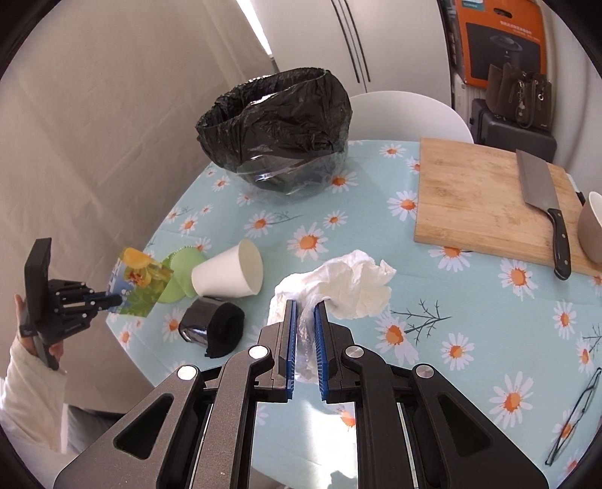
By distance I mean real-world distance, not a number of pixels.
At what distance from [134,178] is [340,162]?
26.88 inches

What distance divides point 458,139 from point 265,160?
0.397 metres

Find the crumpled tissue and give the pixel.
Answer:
[346, 281]

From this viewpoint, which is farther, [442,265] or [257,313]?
[257,313]

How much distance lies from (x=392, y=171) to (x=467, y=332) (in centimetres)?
29.1

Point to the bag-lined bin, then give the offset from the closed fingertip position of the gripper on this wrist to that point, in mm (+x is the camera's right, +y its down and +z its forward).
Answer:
(278,124), offset (-27, -185, 117)

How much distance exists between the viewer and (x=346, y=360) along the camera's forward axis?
0.073 m

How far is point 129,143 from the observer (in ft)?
1.839

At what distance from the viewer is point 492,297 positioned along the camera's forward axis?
7.85 inches

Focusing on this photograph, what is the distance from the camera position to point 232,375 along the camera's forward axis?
0.211 feet

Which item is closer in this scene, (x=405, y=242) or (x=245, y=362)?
(x=245, y=362)

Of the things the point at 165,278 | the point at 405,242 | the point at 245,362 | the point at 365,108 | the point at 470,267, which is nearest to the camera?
the point at 245,362

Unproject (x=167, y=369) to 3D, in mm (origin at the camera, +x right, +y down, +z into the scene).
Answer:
(-207, 187, 285)

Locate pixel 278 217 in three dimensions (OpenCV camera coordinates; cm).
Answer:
(-3.6, -5.4, 39.1)

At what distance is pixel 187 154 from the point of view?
78.7 cm

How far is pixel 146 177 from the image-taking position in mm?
655

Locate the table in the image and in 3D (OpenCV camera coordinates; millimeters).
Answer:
(470, 320), at (191, 79, 199)

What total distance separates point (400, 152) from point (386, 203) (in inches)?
5.86

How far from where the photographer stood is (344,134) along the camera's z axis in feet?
1.079

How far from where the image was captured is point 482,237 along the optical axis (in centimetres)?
22.9
